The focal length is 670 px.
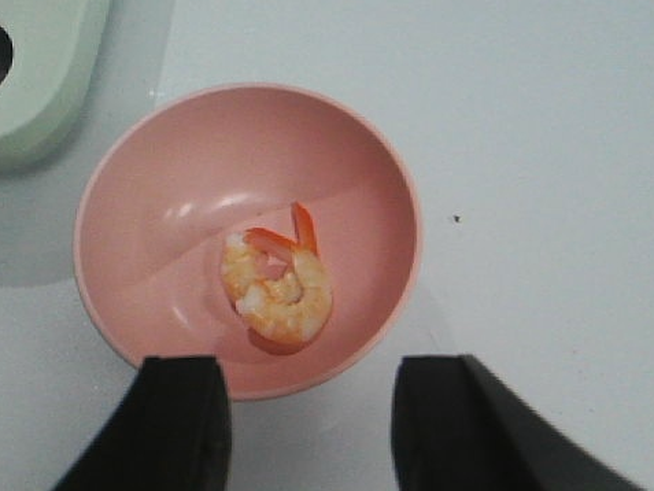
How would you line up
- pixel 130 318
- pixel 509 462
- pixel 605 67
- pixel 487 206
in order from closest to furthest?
1. pixel 509 462
2. pixel 130 318
3. pixel 487 206
4. pixel 605 67

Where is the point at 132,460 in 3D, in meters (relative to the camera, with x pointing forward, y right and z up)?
(0.085, -0.024, -0.027)

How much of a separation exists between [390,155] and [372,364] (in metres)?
0.092

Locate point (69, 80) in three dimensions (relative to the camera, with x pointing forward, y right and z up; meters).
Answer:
(0.295, -0.115, 0.074)

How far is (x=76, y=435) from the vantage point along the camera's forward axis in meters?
0.287

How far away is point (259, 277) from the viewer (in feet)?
0.990

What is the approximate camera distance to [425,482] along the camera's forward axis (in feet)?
0.293

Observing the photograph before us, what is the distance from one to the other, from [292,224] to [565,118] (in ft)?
0.509

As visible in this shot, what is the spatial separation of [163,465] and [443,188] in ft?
0.893

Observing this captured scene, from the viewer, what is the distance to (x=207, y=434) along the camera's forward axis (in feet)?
0.311

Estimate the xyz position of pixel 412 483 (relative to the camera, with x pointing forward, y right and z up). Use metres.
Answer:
(0.100, 0.012, -0.034)

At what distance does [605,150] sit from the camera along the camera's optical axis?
34.9 cm

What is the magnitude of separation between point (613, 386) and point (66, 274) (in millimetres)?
251

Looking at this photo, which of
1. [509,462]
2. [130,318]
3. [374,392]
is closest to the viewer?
[509,462]

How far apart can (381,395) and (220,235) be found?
0.339 feet

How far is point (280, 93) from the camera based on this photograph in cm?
29.2

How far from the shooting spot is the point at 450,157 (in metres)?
0.346

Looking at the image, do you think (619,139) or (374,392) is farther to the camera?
(619,139)

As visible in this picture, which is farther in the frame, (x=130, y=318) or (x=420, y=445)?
(x=130, y=318)

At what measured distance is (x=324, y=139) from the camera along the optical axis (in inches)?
11.94

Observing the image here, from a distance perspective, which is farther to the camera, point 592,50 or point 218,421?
point 592,50

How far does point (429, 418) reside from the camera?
0.096m

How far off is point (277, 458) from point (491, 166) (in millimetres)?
176
